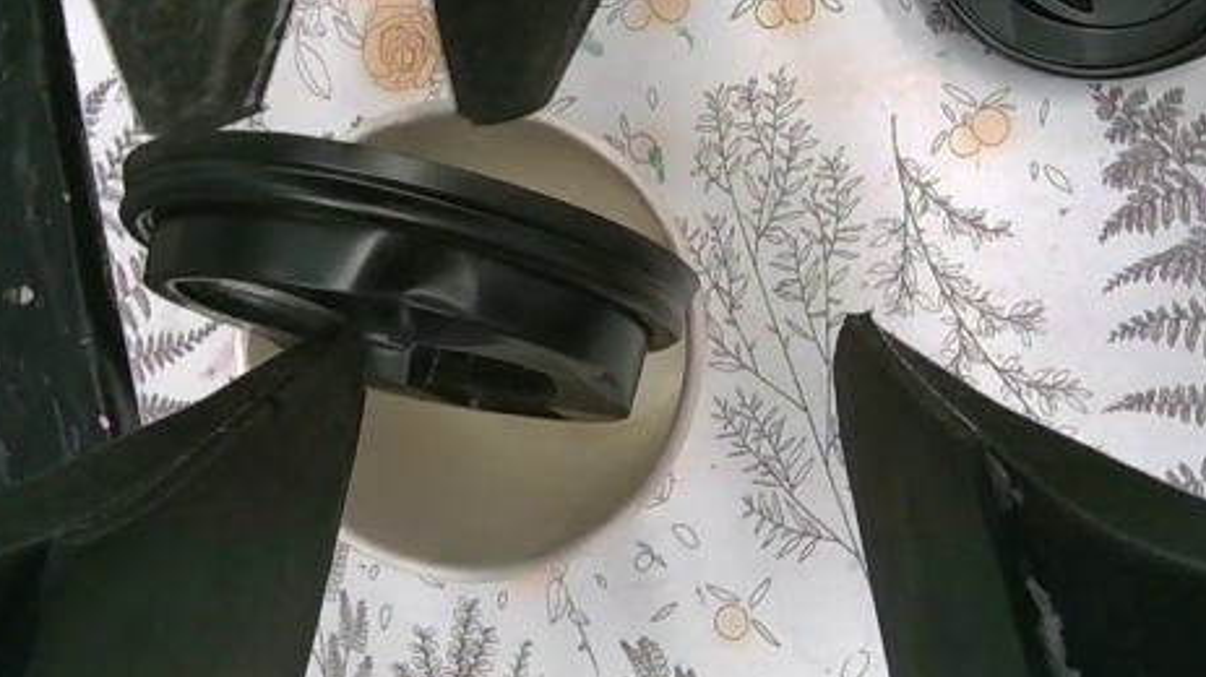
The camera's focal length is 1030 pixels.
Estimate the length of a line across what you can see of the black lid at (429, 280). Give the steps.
Actual size ≈ 8.1 cm
Edges: (122, 200), (669, 344)
Apparent size = √((669 − 122)² + (344 − 200)²) = 566 px
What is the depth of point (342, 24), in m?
0.316
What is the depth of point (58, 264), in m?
0.337
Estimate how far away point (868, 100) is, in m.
0.278
